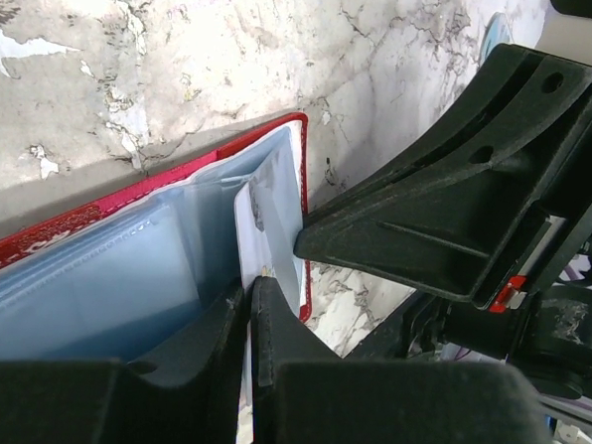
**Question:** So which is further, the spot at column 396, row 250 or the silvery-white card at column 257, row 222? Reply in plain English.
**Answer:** Checking the spot at column 396, row 250 against the silvery-white card at column 257, row 222, the farther from the camera turns out to be the spot at column 396, row 250.

